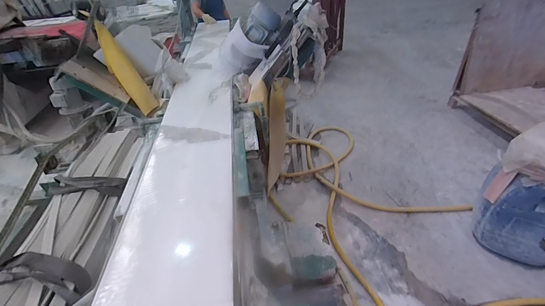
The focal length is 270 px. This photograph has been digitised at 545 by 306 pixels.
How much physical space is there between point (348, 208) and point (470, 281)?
2.180 ft

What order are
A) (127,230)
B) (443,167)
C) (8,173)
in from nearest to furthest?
1. (127,230)
2. (443,167)
3. (8,173)

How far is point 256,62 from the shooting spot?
57.78 inches

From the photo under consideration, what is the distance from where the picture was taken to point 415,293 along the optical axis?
1275mm

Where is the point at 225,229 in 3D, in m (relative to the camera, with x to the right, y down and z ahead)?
(-0.121, 0.199, 0.714)

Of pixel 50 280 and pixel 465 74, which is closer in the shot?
pixel 50 280

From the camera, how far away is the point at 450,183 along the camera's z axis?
5.611 ft

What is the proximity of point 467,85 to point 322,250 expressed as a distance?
1.916 meters

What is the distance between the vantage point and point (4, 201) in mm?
1838

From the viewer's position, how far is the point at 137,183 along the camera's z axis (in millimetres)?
890

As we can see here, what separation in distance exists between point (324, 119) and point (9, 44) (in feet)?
8.313

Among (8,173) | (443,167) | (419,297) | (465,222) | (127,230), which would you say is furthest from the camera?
(8,173)

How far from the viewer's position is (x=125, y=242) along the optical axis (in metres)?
0.720

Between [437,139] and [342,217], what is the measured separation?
980 mm

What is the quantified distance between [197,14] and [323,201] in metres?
2.001

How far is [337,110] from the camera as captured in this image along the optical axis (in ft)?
8.899

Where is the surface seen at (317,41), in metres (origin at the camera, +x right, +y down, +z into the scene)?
(0.205, -0.512, 1.255)

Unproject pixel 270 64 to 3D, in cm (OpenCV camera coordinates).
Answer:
(-0.9, -42.2, 130.4)

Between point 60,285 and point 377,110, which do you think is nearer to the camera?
point 60,285

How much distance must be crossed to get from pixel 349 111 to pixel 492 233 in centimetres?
158.4

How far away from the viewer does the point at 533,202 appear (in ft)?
3.727

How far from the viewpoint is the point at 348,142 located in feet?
6.953

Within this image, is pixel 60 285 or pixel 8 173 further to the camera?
pixel 8 173
